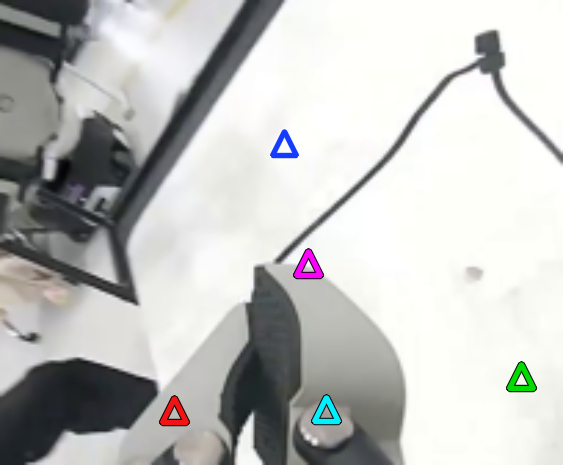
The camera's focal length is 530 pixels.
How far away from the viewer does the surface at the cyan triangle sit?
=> 0.082 m
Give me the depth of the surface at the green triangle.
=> 0.217 m
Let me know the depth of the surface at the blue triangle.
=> 0.450 m
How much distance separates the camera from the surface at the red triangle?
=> 0.092 m
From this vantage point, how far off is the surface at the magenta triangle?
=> 0.355 m
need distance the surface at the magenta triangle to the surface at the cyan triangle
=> 0.273 m
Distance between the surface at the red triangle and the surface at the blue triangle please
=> 0.372 m
